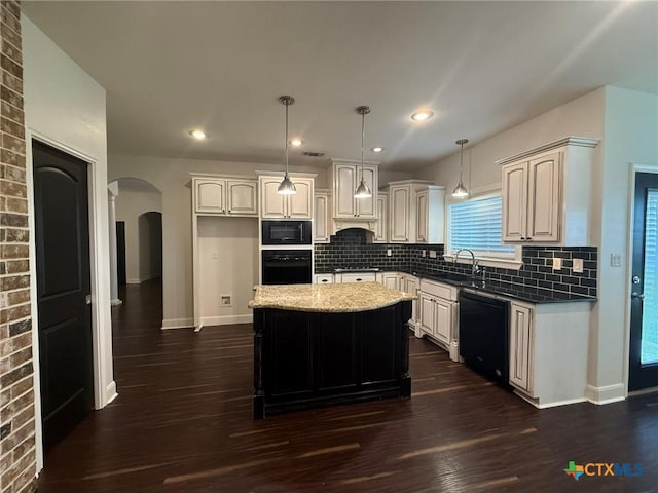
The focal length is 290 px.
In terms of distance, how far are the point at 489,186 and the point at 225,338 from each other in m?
4.10

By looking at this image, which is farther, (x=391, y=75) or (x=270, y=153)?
(x=270, y=153)

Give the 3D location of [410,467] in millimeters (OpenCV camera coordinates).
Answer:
(514, 1392, 1813)

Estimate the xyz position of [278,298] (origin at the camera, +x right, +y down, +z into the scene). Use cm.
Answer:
(-44, 44, 247)

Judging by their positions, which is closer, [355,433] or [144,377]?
[355,433]

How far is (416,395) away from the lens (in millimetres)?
2654

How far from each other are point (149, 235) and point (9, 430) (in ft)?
31.4

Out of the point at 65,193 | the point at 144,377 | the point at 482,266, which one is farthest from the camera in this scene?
the point at 482,266

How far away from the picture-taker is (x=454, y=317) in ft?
11.1

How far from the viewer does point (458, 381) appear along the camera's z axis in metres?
2.91

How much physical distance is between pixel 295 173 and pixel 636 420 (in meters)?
4.47

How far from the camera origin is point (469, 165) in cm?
407

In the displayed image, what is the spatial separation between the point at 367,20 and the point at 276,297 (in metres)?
2.08

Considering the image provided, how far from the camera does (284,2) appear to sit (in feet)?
5.18

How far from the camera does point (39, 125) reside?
1.78 meters

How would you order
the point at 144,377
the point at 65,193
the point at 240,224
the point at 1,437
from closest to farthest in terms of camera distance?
the point at 1,437 < the point at 65,193 < the point at 144,377 < the point at 240,224

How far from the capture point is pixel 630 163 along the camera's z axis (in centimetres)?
251

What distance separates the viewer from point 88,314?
234cm

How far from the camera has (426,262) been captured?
5016 mm

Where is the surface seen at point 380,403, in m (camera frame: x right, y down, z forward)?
(0.46, 1.39, 2.55)

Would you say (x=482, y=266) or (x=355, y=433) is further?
(x=482, y=266)

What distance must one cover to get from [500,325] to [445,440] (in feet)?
4.01

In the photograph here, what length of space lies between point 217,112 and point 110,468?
2981mm
